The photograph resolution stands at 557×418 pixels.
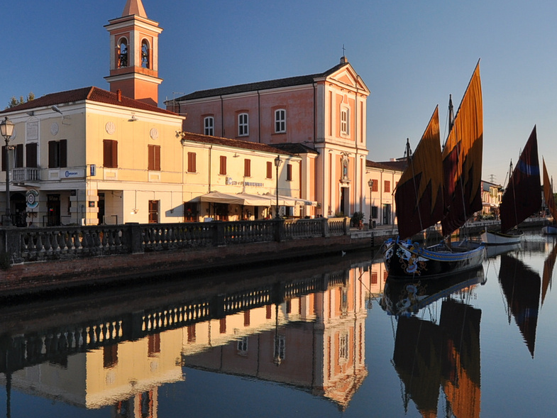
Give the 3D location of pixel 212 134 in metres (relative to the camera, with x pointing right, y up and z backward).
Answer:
(-5.06, 5.65, -45.25)

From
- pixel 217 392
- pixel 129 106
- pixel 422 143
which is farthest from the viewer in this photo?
pixel 129 106

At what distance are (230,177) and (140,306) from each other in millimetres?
19721

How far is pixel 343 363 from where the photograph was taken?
1051 cm

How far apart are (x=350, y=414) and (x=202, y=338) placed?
16.0 feet

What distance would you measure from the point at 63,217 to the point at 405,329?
65.5ft

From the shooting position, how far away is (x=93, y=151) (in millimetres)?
26500

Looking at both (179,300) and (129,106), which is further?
(129,106)

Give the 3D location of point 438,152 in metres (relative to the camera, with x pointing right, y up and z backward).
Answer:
(6.12, 2.20, -23.67)

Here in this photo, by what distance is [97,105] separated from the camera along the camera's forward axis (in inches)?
1039

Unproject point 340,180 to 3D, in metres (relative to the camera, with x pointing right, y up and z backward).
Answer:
(4.35, 2.03, -43.35)

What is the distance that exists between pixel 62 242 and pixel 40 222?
1294 cm

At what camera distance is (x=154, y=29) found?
37304 mm

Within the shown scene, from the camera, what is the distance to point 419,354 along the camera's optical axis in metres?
11.3

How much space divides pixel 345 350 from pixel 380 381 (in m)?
1.96

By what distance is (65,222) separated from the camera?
91.8ft

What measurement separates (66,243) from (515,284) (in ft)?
51.4

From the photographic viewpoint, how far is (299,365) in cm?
1027

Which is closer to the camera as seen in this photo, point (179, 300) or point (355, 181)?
point (179, 300)

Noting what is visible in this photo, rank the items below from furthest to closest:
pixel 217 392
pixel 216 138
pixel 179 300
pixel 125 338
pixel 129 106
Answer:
pixel 216 138, pixel 129 106, pixel 179 300, pixel 125 338, pixel 217 392

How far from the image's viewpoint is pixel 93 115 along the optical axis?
26412 millimetres

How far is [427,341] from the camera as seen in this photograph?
40.8 ft
